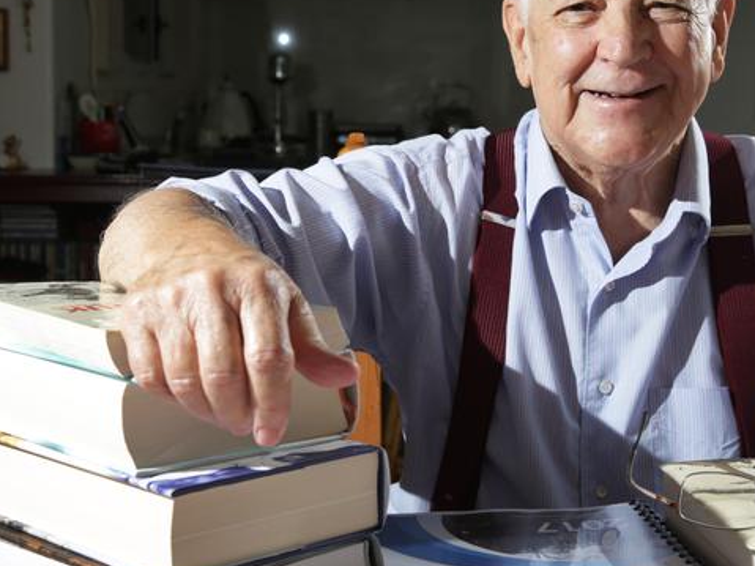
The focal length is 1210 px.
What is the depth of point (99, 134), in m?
3.963
